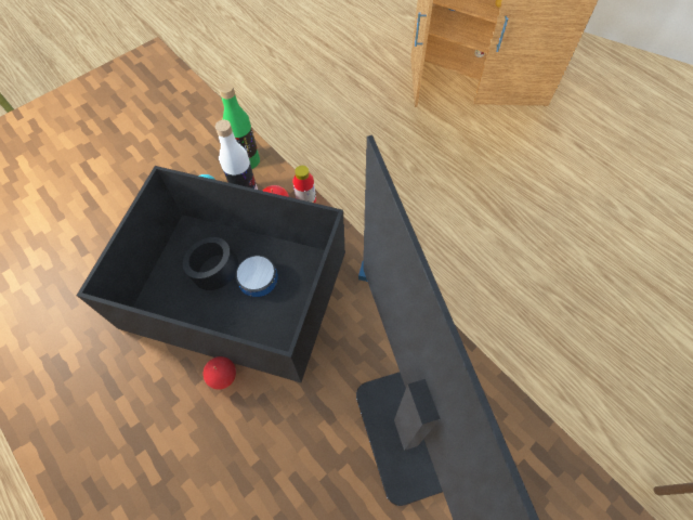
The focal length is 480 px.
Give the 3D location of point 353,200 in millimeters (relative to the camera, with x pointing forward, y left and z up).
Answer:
(2187, -32, 267)

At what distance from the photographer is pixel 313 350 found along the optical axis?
3.175 feet

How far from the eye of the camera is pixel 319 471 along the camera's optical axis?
862 mm

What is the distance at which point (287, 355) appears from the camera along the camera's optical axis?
789 mm

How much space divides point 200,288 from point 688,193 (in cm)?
220.2

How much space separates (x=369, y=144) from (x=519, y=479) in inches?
16.00

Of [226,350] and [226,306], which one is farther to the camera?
[226,306]

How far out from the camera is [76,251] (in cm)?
108.6

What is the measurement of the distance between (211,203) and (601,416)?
154.3 centimetres

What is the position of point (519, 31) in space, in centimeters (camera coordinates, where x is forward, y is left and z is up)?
(208.2, -74.4, 98.2)

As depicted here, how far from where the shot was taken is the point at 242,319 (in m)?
0.999

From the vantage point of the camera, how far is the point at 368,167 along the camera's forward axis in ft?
2.145

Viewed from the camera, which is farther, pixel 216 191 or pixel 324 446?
pixel 216 191

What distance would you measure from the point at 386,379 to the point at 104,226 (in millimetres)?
729

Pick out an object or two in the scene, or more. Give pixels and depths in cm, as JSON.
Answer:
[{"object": "can", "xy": [257, 276], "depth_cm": 100.6}, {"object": "bottle", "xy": [304, 184], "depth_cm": 105.9}, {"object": "monitor", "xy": [443, 387], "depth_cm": 57.8}]

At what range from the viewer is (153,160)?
1206 mm

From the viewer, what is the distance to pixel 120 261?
0.937 metres

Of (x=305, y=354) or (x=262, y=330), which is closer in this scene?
(x=305, y=354)
